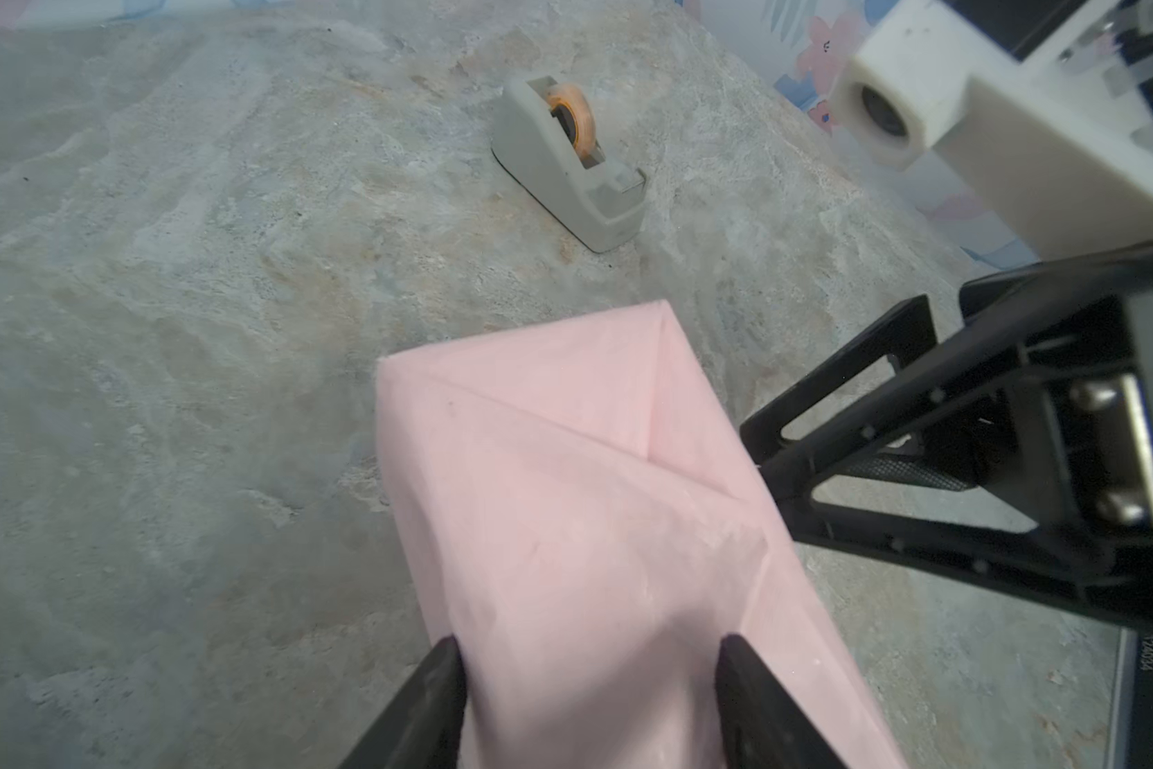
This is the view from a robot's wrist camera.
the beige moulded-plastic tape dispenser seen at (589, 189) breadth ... 5.7 centimeters
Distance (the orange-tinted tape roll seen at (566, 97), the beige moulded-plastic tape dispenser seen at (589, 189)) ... 5.6 centimeters
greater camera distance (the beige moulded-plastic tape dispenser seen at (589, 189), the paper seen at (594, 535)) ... The beige moulded-plastic tape dispenser
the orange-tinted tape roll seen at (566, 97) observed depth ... 30.4 centimeters
